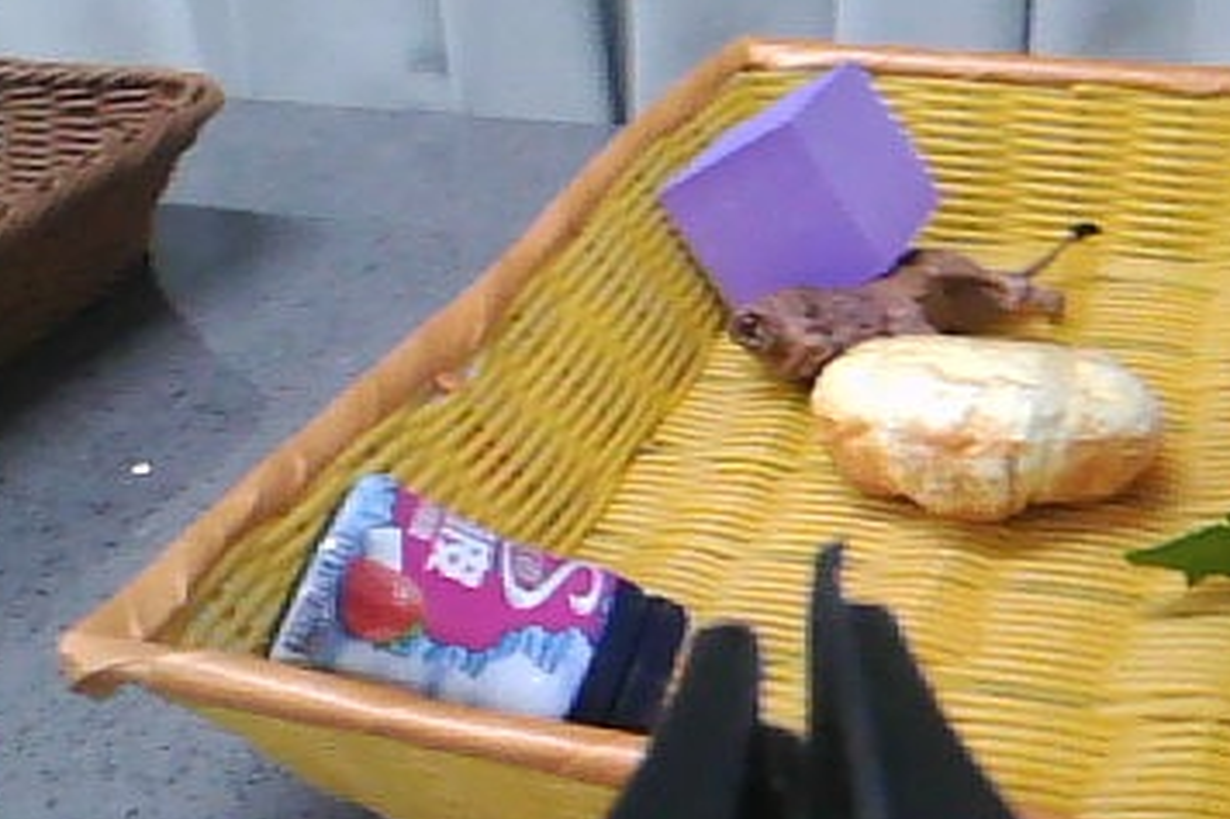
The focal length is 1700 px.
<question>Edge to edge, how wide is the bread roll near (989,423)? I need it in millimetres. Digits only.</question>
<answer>50</answer>
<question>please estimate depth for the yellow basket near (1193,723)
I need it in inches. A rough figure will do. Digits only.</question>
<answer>16</answer>
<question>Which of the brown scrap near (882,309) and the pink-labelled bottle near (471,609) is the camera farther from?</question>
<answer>brown scrap</answer>
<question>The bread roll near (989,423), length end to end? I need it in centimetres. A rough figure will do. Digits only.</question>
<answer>10</answer>
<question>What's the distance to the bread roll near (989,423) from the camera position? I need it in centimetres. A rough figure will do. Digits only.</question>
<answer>45</answer>
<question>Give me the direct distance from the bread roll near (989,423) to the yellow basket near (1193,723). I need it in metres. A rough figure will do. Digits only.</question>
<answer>0.09</answer>
